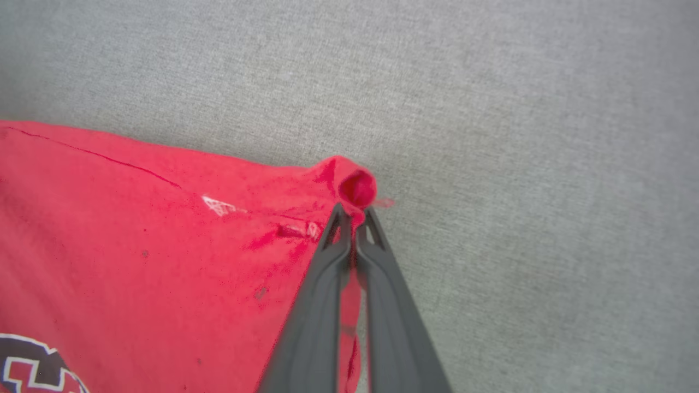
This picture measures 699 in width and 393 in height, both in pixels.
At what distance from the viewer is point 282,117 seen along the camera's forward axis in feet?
0.54

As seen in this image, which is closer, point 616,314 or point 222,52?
point 616,314

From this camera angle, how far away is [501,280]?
0.14 metres

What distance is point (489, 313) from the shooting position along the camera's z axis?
143 mm

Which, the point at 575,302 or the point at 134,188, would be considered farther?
the point at 134,188

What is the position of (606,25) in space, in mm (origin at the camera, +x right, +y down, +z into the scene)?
(167, -108, 160)

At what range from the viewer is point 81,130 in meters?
0.18

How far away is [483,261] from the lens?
0.15 m

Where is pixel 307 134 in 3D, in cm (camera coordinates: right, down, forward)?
(-2.5, -3.6, 16.3)

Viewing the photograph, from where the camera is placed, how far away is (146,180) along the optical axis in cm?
17.0

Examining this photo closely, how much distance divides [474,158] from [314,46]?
4.82 inches

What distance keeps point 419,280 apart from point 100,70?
26.5cm

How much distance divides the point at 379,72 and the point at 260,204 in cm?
10.8

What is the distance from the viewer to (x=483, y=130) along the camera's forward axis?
15.4 centimetres

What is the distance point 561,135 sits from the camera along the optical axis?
0.15m

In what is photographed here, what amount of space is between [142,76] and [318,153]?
14.1 cm

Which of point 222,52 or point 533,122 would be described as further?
point 222,52

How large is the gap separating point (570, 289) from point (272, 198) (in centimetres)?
17.2

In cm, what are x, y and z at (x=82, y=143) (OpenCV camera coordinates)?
(-18.7, -3.5, 18.0)

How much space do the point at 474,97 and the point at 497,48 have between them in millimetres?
37

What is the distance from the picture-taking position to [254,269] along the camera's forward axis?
0.15 metres
